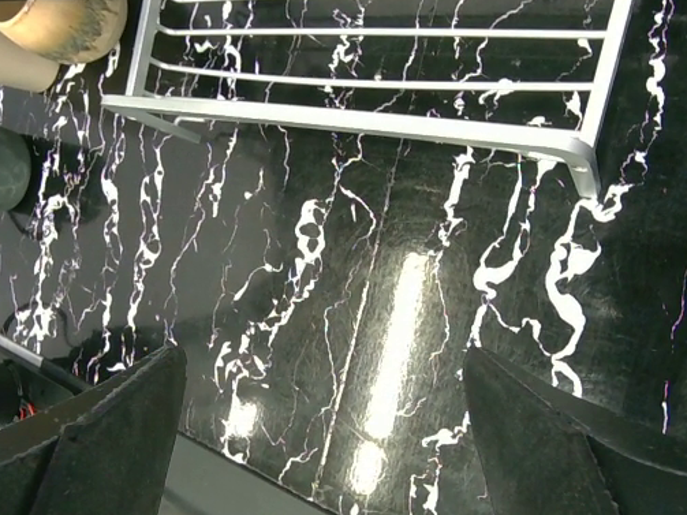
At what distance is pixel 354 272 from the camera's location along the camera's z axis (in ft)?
1.171

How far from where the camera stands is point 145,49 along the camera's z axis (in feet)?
1.219

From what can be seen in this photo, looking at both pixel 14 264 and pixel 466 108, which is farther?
pixel 14 264

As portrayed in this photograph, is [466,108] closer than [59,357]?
Yes

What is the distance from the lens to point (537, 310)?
30.1 centimetres

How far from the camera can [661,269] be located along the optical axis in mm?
275

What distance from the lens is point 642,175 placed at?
282 millimetres

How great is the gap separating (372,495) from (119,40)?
1.431 ft

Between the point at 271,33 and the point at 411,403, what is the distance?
0.282 metres

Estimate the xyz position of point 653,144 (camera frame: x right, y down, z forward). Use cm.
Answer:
(15.9, -5.8, 28.1)

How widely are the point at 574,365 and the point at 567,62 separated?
0.167 metres

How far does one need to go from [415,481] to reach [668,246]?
0.195m

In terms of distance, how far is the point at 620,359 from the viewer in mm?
280

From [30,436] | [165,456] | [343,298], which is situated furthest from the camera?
[343,298]

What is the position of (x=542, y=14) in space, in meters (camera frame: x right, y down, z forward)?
(0.113, -0.137, 0.311)

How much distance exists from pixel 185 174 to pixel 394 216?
0.188m

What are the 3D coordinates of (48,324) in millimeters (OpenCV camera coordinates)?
(-289, 65, 510)

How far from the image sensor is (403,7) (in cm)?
35.3

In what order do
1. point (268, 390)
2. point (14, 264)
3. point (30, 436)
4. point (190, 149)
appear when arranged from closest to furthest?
point (30, 436) → point (268, 390) → point (190, 149) → point (14, 264)

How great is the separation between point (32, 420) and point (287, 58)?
34.9 cm

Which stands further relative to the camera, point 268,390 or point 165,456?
point 268,390

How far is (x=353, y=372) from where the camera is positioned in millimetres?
353

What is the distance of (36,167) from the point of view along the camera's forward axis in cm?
53.2
